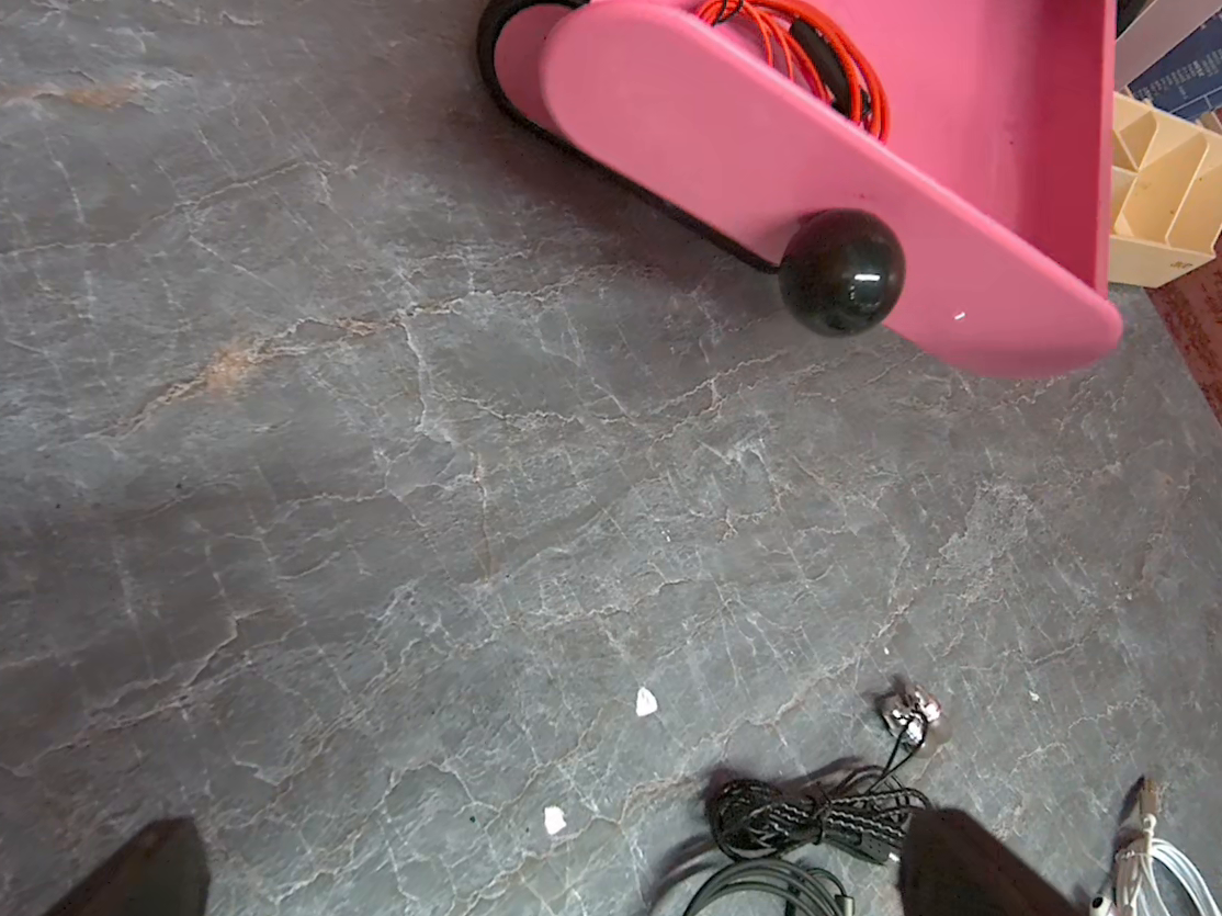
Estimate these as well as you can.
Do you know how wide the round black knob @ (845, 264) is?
Approx. 29mm.

